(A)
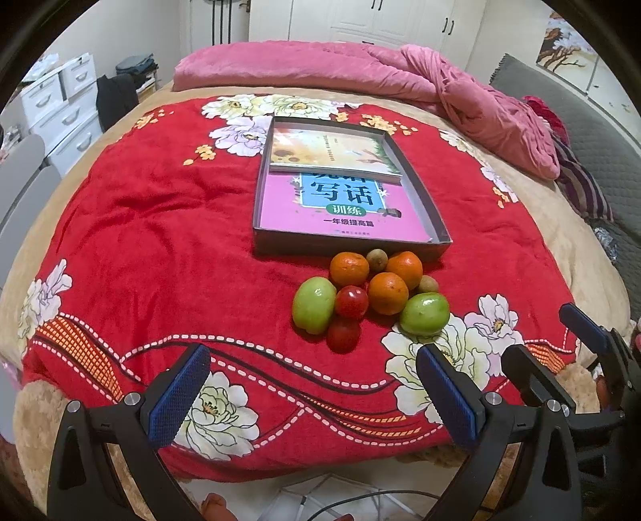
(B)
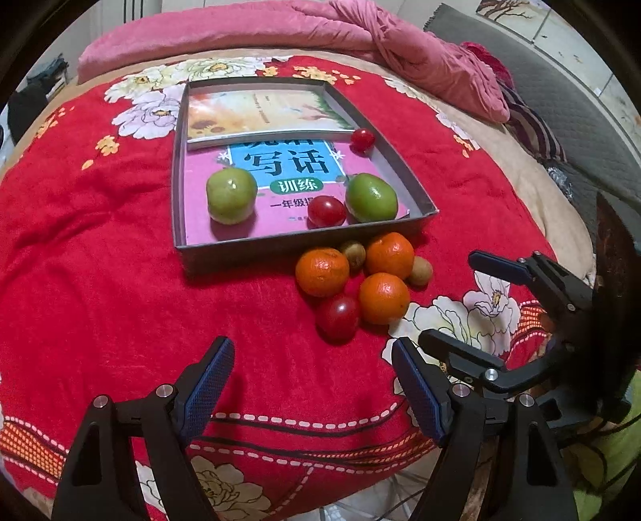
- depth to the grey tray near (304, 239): 17 cm.
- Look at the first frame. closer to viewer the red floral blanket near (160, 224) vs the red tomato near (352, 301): The red tomato.
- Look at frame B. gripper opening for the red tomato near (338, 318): 3 cm.
